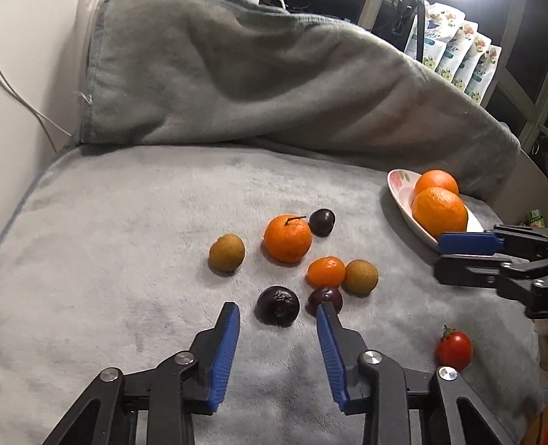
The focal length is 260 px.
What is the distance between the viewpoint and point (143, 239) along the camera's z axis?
179 millimetres

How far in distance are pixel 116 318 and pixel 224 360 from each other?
91 millimetres

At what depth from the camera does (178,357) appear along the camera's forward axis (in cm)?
7.4

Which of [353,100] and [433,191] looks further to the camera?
[353,100]

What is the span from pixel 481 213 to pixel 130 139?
0.625 m

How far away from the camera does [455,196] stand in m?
0.227

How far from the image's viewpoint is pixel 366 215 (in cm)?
27.6

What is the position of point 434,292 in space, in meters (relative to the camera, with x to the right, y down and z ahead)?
(0.157, 0.066, 0.209)

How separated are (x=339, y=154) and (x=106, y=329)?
356mm

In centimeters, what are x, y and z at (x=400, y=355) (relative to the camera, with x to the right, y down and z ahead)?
(9.1, 9.4, 15.1)

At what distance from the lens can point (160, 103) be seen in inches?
10.16

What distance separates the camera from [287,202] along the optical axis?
255 millimetres

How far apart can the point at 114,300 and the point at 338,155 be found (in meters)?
0.339

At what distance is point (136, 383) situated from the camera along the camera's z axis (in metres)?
0.063

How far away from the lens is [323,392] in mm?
123

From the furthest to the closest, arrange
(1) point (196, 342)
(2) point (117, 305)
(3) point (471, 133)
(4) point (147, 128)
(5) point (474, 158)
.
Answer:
(5) point (474, 158) → (3) point (471, 133) → (4) point (147, 128) → (2) point (117, 305) → (1) point (196, 342)

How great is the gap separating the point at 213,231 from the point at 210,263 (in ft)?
0.120

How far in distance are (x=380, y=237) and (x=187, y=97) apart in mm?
268

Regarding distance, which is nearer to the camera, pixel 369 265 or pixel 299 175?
pixel 369 265

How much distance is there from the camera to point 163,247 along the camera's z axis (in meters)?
0.179

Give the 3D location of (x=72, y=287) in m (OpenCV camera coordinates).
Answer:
(-0.137, 0.041, 0.130)

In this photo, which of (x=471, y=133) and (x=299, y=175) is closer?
(x=299, y=175)

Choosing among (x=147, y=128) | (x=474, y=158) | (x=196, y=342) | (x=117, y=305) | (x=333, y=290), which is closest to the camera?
(x=196, y=342)
